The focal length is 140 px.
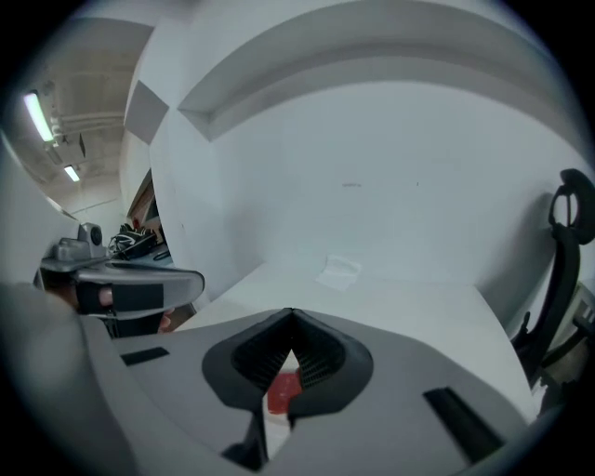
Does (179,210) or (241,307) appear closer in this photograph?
(241,307)

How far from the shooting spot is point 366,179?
326mm

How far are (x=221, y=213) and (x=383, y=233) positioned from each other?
2.143 feet

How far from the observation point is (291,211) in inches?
17.78

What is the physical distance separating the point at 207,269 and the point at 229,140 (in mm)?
563

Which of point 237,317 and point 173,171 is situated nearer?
point 237,317

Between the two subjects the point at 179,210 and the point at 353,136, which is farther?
the point at 179,210

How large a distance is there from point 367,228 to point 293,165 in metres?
0.285

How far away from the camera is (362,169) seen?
1.056ft

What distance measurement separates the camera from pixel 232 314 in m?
0.319

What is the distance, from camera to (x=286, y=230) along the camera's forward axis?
0.484 metres

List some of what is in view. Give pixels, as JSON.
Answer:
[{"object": "meat", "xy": [284, 390]}]

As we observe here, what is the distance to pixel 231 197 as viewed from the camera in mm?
549

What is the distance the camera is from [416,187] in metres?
0.276

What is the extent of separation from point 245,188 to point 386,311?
1.941 ft

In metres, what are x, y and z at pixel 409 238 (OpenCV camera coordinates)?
(0.304, -0.001, 0.321)

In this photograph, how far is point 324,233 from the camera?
0.426m

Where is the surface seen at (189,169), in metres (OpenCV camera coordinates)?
(-0.440, -0.283, 0.457)
